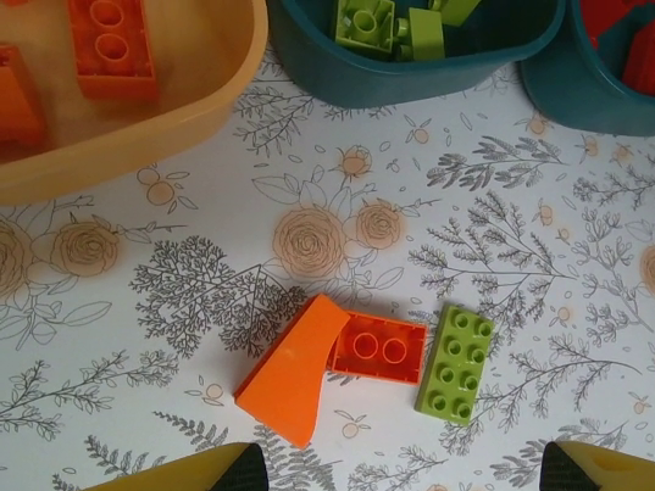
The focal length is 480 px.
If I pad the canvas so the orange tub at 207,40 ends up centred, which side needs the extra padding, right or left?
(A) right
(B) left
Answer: (B) left
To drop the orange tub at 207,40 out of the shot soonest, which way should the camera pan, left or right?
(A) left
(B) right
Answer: (B) right
